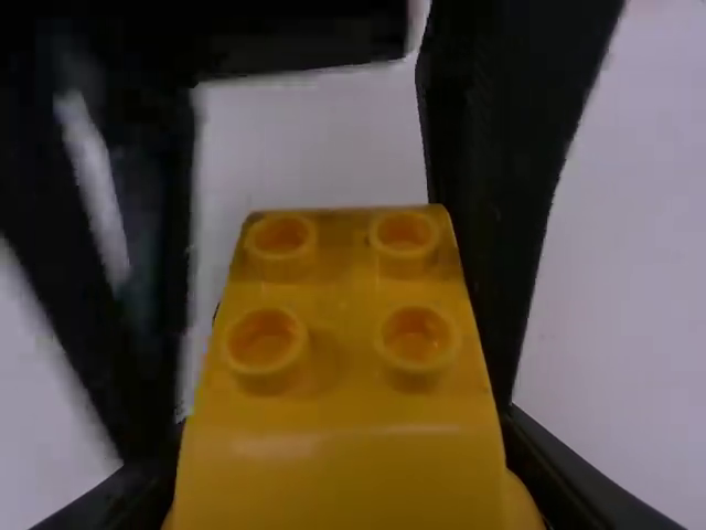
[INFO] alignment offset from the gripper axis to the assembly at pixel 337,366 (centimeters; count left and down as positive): (+0.3, -3.3)
